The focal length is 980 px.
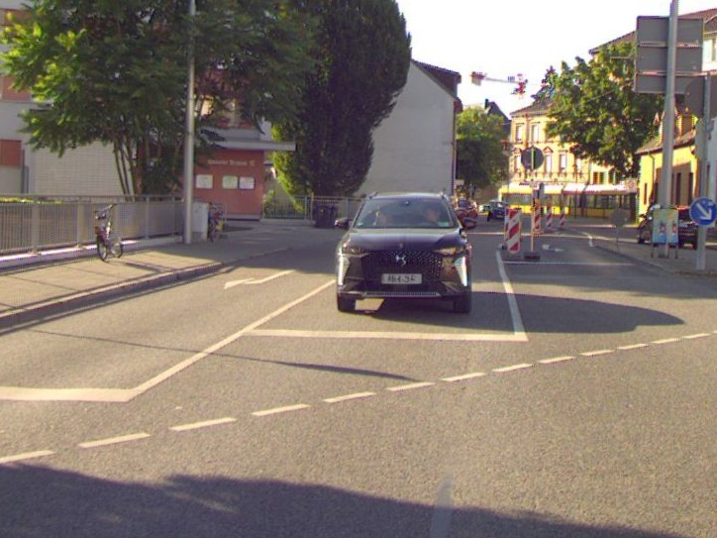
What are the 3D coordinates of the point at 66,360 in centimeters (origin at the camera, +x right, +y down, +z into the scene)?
(-282, 84, 937)

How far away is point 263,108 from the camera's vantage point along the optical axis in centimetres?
2981

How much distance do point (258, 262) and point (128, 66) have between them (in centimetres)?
781

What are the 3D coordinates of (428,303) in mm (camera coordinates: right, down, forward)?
(975, 468, 14270)

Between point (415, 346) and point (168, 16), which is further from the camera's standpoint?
point (168, 16)

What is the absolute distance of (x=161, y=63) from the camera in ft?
83.0

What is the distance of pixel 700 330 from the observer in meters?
11.8

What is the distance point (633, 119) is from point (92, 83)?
57451 mm

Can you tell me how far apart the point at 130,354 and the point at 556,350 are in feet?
14.0

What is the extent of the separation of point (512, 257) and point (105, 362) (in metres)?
17.0

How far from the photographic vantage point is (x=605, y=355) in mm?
9823

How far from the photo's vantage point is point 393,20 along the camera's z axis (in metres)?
56.3

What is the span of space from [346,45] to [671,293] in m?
41.4

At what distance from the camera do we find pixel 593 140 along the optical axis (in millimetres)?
80454

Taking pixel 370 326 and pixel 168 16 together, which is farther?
pixel 168 16

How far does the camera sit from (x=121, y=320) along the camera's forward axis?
40.4 feet

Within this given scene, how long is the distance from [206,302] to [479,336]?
4957 mm

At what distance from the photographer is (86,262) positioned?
63.1 ft

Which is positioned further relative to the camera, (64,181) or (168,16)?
(64,181)

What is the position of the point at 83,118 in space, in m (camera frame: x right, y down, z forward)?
(-7.88, -4.12, 27.42)

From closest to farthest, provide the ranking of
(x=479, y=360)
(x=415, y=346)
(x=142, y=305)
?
(x=479, y=360) < (x=415, y=346) < (x=142, y=305)

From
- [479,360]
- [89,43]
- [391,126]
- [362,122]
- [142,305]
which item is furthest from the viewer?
[391,126]

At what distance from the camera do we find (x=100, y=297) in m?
15.1
